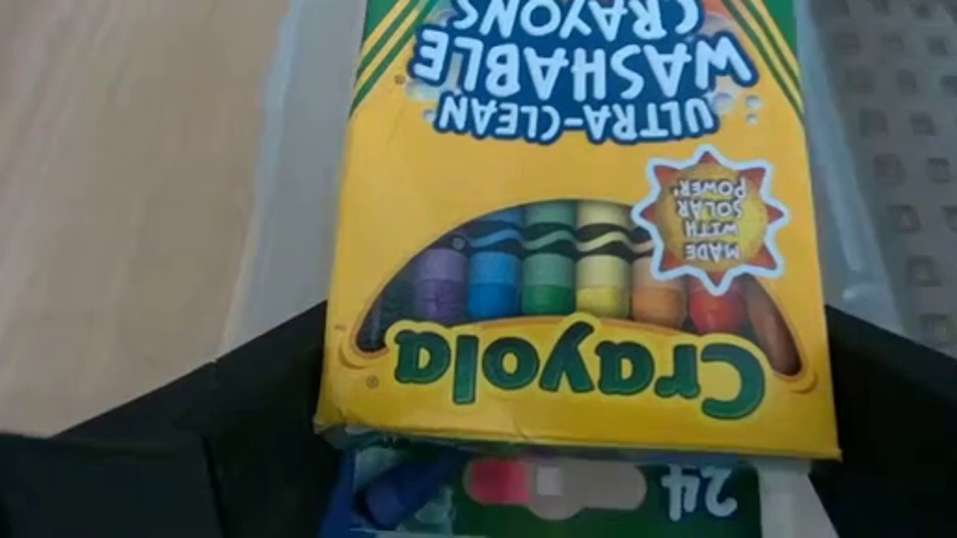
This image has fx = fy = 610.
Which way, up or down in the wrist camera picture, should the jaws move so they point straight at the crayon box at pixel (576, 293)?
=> up
